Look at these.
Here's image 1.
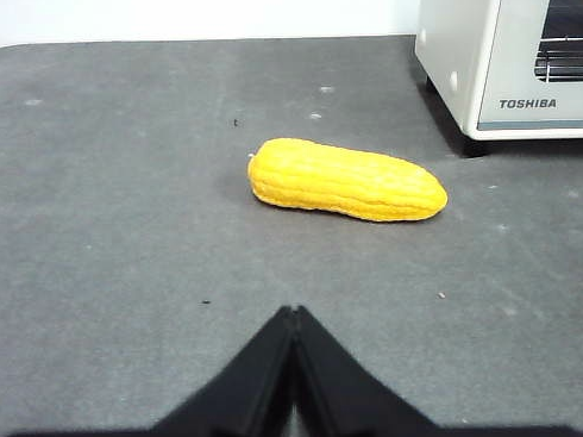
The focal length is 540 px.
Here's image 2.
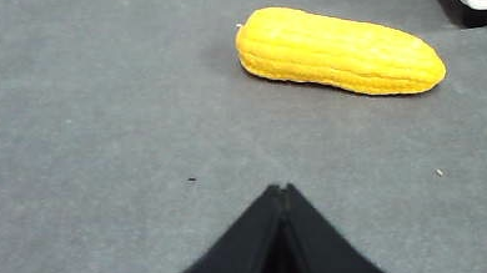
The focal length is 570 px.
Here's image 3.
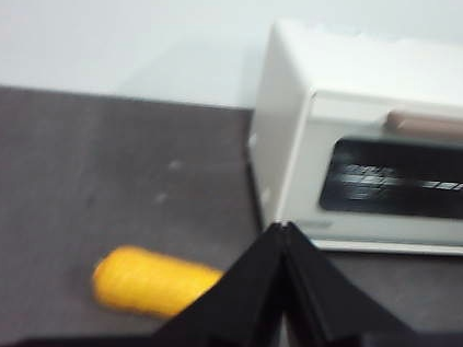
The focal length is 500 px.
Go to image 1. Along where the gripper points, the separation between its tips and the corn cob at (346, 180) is 9.2 inches.
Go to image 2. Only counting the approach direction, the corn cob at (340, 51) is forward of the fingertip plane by 9.2 inches.
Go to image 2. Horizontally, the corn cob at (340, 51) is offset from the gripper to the right.
